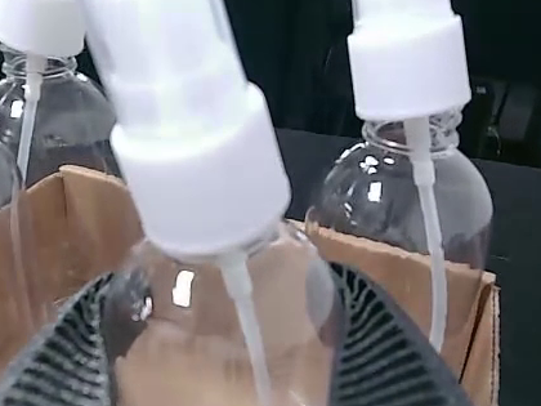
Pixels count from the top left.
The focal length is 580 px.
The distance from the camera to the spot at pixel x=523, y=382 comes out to 200 millimetres.
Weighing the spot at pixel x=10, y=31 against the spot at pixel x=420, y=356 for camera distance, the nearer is the spot at pixel x=420, y=356.
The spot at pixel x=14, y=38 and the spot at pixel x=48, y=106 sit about 22 millimetres from each other.
